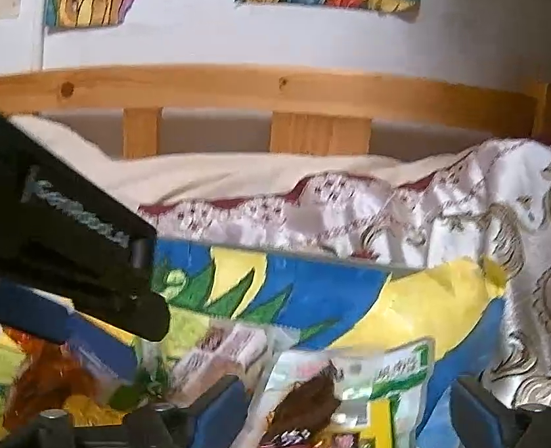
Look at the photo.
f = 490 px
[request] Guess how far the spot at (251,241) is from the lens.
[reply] About 45.0 cm from the camera.
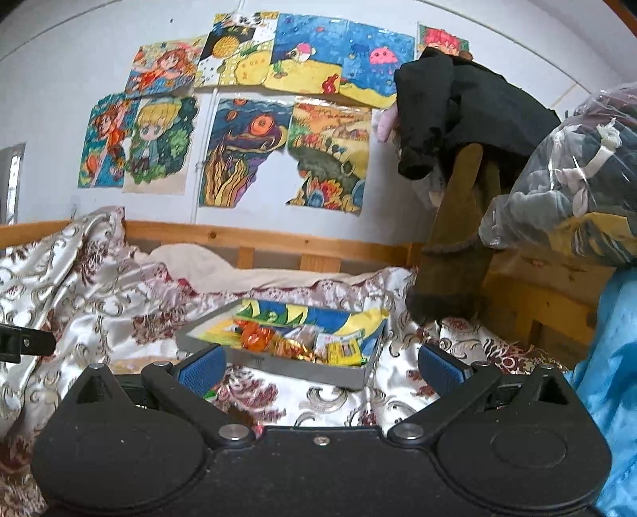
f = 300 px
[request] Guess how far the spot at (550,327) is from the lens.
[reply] About 36.1 cm from the camera.
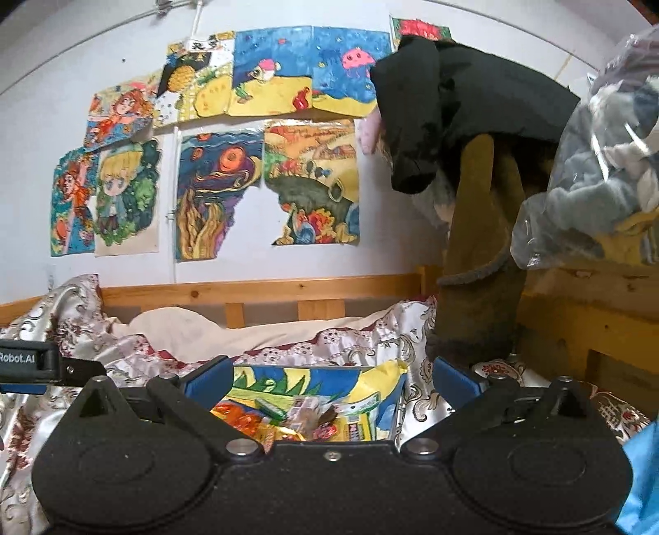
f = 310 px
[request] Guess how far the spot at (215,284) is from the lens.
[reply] About 76.6 cm from the camera.
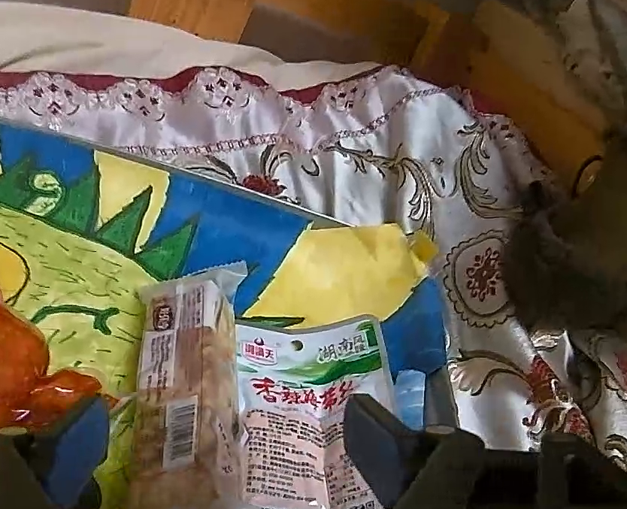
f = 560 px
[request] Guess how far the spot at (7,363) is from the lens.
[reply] About 18.2 cm from the camera.
